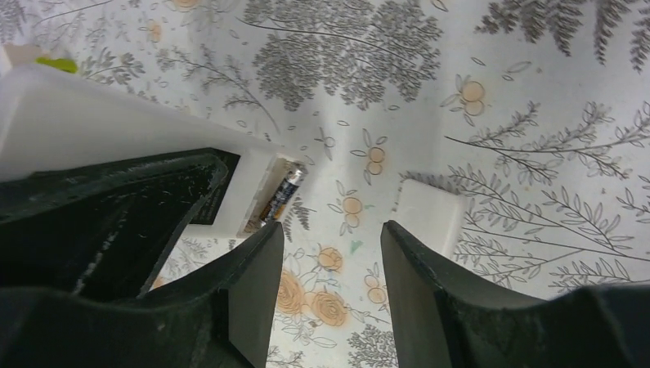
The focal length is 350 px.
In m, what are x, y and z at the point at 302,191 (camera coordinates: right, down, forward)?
(-0.015, 0.005, 0.238)

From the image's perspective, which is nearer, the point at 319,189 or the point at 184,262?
the point at 319,189

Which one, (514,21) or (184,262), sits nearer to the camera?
(514,21)

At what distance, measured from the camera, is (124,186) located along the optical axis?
0.12 meters

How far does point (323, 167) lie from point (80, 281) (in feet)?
0.46

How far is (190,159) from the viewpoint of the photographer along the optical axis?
0.14 m

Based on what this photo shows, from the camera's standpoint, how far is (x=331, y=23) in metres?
0.20

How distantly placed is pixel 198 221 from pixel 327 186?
90 millimetres

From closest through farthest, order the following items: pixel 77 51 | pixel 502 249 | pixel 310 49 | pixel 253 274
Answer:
pixel 253 274, pixel 502 249, pixel 310 49, pixel 77 51

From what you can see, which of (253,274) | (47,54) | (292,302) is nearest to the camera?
(253,274)

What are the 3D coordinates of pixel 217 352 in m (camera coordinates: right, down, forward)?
(-0.021, 0.033, 0.068)

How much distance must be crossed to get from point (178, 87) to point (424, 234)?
216 mm

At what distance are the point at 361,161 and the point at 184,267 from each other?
0.714 feet

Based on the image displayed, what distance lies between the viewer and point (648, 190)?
0.14 metres

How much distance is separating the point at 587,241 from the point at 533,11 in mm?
106

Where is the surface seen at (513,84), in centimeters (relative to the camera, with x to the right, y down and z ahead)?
(8.7, -4.6, 16.0)

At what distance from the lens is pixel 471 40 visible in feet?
0.54

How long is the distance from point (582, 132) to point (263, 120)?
0.18 m

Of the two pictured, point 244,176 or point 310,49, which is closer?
point 244,176

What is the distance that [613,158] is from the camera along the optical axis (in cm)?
14.6

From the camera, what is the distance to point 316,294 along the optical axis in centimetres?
25.4

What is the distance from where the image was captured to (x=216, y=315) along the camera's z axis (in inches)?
2.68

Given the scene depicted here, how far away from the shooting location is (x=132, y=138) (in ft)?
0.41
